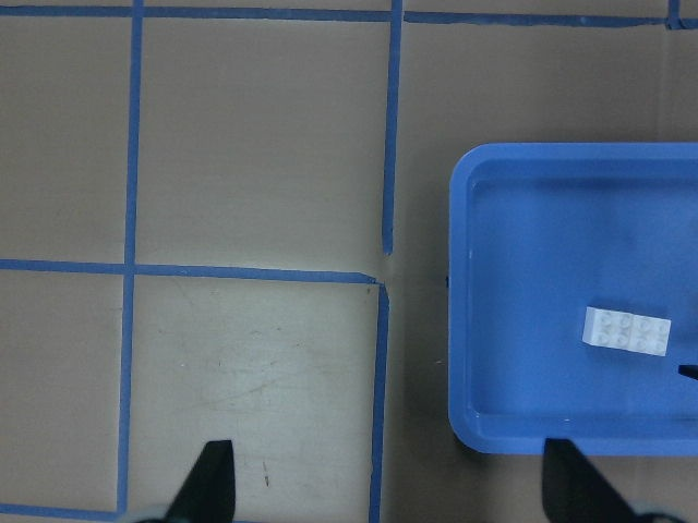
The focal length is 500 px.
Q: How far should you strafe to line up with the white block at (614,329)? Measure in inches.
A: right by 8.5 inches
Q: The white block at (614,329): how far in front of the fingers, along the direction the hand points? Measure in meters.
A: 0.275 meters
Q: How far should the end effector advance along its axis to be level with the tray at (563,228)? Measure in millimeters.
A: 304 millimeters
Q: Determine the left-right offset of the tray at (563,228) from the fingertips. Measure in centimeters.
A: right by 17.9 centimeters
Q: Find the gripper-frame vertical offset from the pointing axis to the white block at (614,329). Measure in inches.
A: down by 1.2 inches
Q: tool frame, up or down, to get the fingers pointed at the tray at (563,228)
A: up
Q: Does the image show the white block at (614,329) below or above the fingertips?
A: above
